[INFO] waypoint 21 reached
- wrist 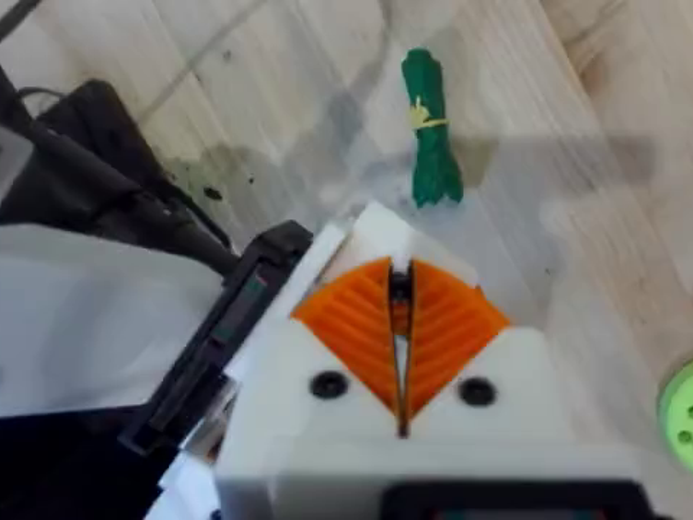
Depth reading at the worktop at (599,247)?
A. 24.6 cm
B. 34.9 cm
B
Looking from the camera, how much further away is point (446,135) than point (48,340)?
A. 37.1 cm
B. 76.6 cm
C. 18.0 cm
C
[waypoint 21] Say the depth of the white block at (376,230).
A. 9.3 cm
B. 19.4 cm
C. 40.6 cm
B
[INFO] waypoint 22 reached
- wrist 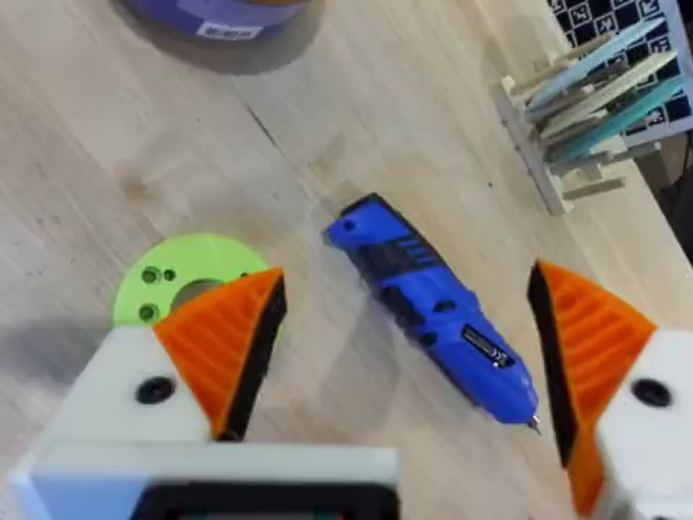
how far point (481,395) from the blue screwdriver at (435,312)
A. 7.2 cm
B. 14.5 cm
A
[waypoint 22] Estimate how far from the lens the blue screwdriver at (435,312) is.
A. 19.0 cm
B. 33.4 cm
B
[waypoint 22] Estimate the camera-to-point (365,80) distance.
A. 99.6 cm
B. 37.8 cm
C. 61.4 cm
B
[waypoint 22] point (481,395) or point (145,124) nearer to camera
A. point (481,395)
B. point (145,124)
B
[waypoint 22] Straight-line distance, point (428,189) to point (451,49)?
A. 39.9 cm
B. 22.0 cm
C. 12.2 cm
C
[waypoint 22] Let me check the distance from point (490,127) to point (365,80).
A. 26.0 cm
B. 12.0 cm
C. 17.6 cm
B
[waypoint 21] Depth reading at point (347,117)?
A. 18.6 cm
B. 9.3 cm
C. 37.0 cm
C
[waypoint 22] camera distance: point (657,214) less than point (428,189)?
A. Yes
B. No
B
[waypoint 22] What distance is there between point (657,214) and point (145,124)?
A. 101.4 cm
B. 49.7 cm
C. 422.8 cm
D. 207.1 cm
B
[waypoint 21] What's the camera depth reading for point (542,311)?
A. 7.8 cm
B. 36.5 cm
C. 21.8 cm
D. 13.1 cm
B
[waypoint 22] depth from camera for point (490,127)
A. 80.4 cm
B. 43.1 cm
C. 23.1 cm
B
